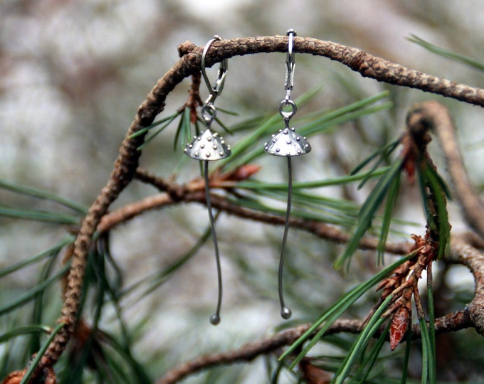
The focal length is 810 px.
(1) how long is the thing, the long thin silver stem at (281, 261)
[1] 1.2 cm [2] 6.7 cm [3] 2.1 cm [4] 3.7 cm
Solution: 4
(2) How far away does the tree branch at (230, 208) sit from the point where this was shot?
[1] 13.2 cm [2] 20.6 cm [3] 8.4 cm [4] 5.4 cm
Solution: 2
(3) What's the length of the vector from the long thin silver stem at (281, 261) to the domed mushroom cap at (208, 147)?
[1] 3.3 cm [2] 11.1 cm [3] 6.0 cm
Solution: 1
(4) whats closer to the camera the green pine needle at (337, 312) or the long thin silver stem at (281, 261)
[1] the green pine needle [2] the long thin silver stem
Solution: 1
